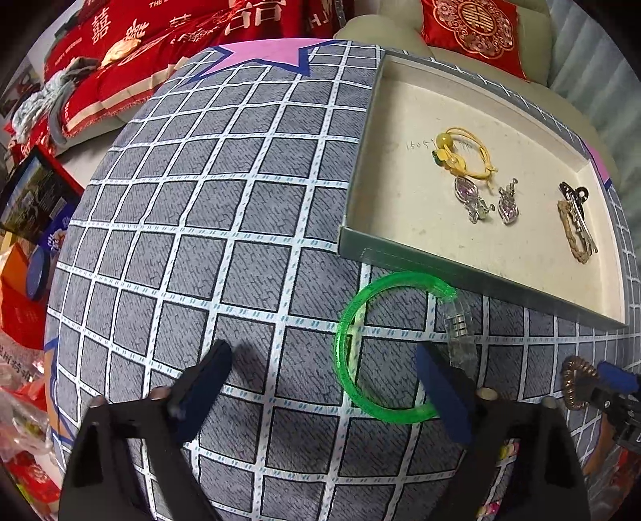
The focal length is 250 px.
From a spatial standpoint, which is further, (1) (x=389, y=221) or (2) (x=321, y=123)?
(2) (x=321, y=123)

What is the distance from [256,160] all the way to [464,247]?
147 millimetres

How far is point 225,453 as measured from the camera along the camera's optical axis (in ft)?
0.33

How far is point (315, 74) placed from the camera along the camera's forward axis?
0.19m

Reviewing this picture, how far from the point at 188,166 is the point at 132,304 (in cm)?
10.7

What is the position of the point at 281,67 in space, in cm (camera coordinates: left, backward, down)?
(4.5, -19.6, -22.4)

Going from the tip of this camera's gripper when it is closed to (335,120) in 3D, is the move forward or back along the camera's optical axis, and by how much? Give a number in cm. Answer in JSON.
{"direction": "forward", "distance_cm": 3.6}

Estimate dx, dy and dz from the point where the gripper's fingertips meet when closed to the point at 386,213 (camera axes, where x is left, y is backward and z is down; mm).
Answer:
(-37, -8, -70)

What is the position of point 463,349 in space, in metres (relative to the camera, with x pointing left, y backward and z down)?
(-0.076, -0.115, 0.041)

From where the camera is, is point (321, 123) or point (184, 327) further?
point (321, 123)

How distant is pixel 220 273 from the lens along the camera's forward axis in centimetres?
13.1

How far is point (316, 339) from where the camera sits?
0.12m

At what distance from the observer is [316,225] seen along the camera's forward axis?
138 mm

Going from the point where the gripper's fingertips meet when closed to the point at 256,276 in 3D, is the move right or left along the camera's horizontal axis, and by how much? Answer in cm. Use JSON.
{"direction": "left", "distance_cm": 3.6}

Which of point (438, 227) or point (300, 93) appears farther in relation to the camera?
point (300, 93)

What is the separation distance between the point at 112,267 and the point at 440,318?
0.22 metres

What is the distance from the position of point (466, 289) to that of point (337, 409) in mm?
97

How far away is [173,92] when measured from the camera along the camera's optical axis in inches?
7.41

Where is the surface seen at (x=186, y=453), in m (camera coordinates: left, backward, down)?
(0.080, -0.100, 0.105)

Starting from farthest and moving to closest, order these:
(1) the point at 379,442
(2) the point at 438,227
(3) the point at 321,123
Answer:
(3) the point at 321,123
(2) the point at 438,227
(1) the point at 379,442

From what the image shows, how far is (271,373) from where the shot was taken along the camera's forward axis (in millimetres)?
115

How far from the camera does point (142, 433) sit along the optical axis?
46 millimetres

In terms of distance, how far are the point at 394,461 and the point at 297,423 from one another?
58mm

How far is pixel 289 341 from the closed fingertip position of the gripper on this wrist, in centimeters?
2.0

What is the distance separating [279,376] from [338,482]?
0.07m

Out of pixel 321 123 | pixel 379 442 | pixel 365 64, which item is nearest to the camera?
pixel 379 442

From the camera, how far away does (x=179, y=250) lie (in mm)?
135
